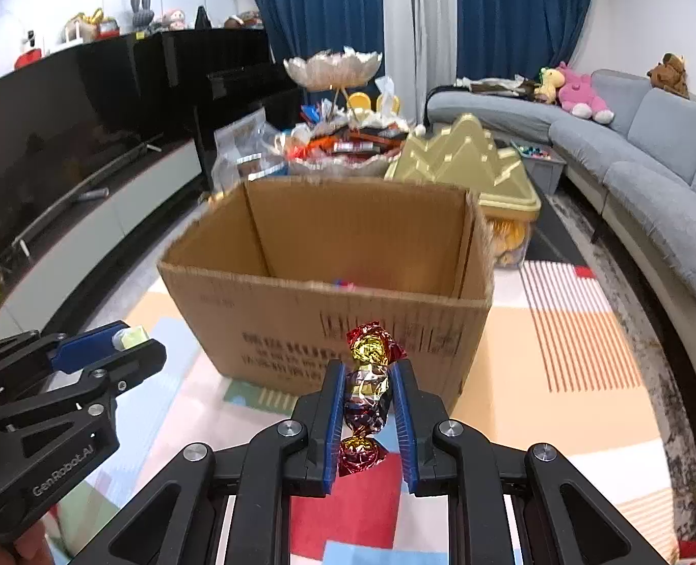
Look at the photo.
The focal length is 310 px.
Estimate the camera's range to the point at (472, 99).
A) 548 millimeters
B) 1537 millimeters
C) 918 millimeters
B

depth from camera for the point at (414, 72)
A) 2026 millimeters
B) 965 millimeters
A

Give the 3D distance separating the point at (318, 27) and the point at (472, 318).
A) 2755 millimeters
B) 4968 millimeters
A

